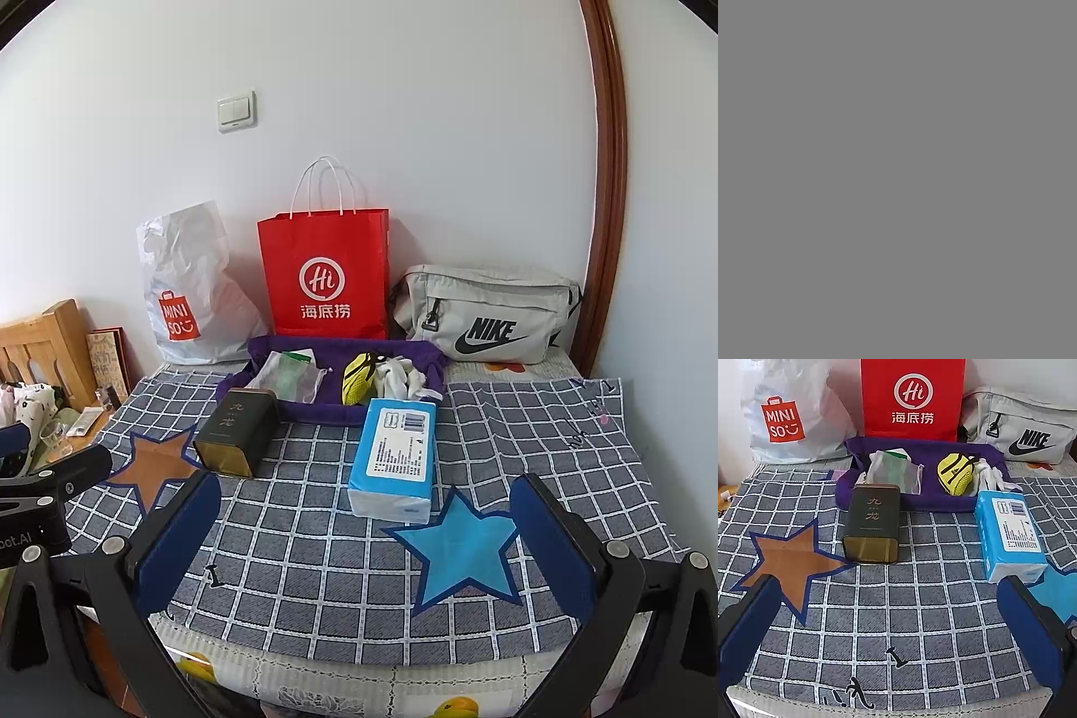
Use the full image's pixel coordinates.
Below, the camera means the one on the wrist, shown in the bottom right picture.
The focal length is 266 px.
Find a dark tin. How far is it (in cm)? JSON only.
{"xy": [873, 523], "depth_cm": 37.8}
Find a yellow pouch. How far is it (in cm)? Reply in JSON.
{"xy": [954, 472], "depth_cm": 50.5}
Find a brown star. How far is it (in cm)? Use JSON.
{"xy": [790, 562], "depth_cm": 38.8}
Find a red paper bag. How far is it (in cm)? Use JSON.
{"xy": [913, 388], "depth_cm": 54.1}
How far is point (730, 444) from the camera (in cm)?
73.3
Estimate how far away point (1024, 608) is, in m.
0.084
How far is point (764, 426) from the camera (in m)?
0.514
